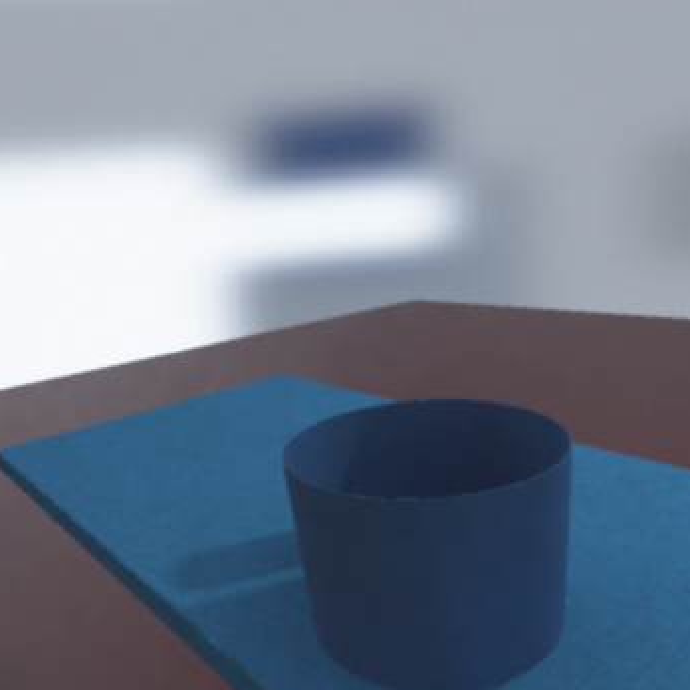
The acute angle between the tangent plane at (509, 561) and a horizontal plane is 86 deg.
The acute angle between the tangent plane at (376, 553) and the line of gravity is 4 deg.
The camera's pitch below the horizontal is 11 deg.
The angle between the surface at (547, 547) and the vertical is 4 deg.
